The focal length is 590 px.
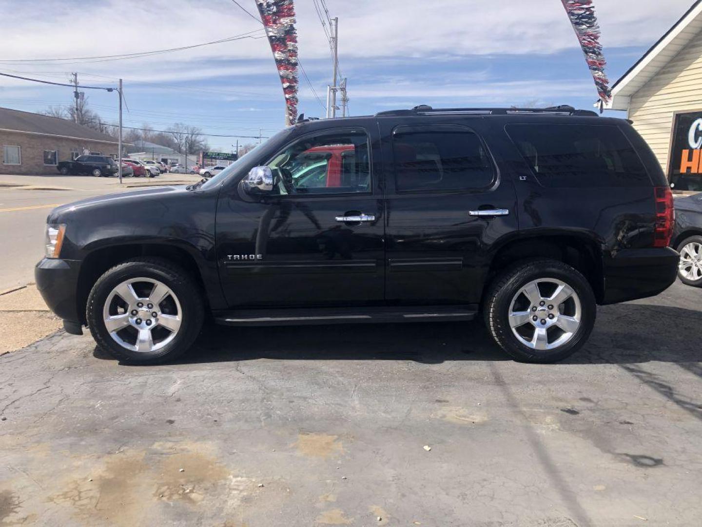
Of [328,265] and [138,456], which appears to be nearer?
[138,456]

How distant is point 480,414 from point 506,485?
2.75 ft

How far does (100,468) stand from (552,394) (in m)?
2.99

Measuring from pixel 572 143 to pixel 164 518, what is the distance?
4.07 m

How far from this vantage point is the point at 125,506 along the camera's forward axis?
2.88 metres

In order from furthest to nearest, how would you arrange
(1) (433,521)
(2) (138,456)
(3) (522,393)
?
(3) (522,393), (2) (138,456), (1) (433,521)

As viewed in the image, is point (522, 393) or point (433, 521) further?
point (522, 393)

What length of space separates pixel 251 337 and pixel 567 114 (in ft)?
11.2

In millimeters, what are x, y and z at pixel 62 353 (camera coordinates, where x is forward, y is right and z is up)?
(5051, -2454, -765)

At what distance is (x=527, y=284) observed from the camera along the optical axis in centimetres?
475

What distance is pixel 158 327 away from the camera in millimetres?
4750

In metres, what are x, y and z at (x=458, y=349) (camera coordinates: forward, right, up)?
(5.20, 0.94, -0.75)

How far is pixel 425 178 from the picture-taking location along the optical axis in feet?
15.5

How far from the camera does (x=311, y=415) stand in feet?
12.7

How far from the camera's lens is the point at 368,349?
5.16m

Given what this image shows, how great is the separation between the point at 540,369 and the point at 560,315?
46cm

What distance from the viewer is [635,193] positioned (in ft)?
15.7

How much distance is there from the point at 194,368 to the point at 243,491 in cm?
184

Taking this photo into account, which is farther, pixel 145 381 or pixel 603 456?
pixel 145 381

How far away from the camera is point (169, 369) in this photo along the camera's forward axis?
4.68 m

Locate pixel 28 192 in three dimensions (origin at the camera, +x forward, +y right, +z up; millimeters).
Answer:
(28719, -15626, 3432)

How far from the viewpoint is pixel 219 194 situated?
181 inches

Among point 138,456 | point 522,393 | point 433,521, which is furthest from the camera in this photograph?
point 522,393
